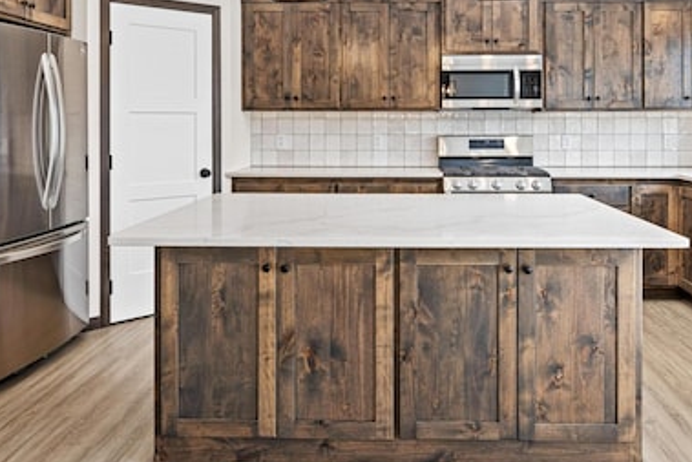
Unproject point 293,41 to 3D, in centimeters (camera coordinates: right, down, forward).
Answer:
(-39, -141, 591)

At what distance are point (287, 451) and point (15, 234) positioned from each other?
1.86 meters

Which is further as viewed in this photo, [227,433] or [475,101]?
[475,101]

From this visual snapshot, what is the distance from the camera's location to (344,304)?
2.80 meters

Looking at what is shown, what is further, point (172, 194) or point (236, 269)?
point (172, 194)

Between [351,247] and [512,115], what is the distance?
3844mm

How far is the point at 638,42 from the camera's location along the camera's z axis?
578 centimetres

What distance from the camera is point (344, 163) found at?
6279 millimetres

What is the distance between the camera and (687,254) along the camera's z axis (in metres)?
5.45

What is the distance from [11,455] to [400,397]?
1487 millimetres

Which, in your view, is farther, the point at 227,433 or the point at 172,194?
the point at 172,194

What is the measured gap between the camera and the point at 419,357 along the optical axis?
2795mm

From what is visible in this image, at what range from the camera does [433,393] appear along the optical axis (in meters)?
2.80

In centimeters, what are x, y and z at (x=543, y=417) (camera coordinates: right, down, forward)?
(69, 65, 278)

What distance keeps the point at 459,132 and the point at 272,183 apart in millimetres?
1582

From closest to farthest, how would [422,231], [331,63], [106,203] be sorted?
1. [422,231]
2. [106,203]
3. [331,63]

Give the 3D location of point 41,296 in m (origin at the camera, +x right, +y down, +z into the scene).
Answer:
(-1.54, 0.33, 4.13)

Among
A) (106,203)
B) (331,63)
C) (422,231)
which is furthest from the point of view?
(331,63)

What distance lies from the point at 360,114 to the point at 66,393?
10.8 feet

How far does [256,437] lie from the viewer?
9.34 ft

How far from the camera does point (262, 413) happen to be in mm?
2831

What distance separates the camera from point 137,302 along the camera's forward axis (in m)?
5.20

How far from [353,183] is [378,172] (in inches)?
9.1
